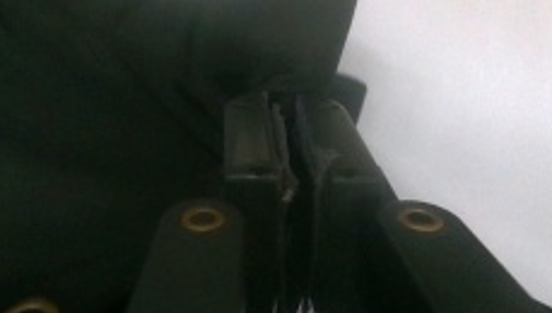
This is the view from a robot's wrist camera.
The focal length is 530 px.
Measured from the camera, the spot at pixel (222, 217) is 7.4 cm away.
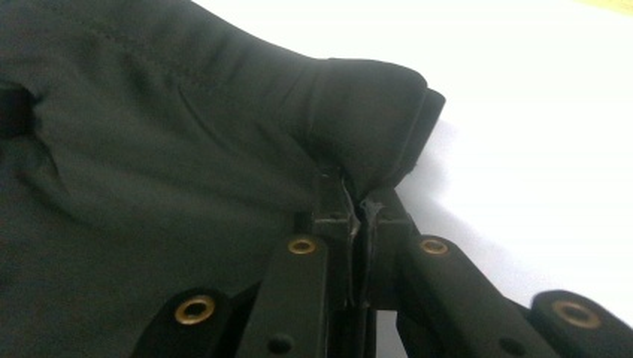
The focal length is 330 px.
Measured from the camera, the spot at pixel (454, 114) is 13.6 cm away.
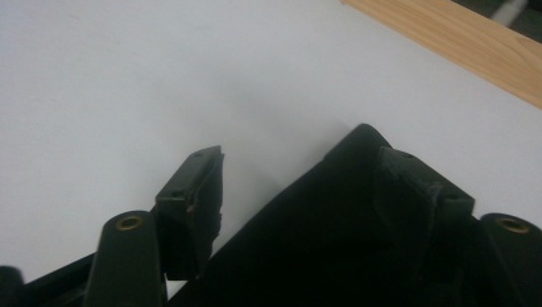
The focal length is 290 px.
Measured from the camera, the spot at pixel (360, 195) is 10.7 cm away.
